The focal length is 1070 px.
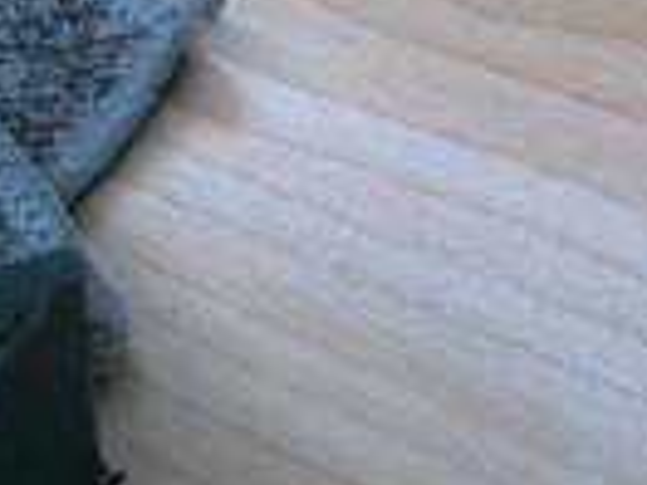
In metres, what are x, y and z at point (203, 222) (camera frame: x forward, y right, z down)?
(0.138, -0.015, -0.003)

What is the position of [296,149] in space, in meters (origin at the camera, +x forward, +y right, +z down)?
(0.141, -0.003, -0.012)

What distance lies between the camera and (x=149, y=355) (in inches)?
5.20

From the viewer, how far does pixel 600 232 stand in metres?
0.133

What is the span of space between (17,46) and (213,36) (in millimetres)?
26

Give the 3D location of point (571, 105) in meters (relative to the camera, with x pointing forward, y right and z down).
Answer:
(0.141, 0.033, -0.018)

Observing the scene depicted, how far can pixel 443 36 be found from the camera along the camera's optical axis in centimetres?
14.6

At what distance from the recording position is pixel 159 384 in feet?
0.427

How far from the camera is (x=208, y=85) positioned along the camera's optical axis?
0.480 feet

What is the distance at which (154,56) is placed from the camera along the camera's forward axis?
0.463 ft

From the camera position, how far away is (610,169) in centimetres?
13.6

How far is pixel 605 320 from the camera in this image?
129mm

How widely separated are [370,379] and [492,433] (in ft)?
0.052

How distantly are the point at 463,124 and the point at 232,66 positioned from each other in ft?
0.108

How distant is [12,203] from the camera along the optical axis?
0.334 ft

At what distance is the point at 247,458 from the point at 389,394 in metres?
0.018
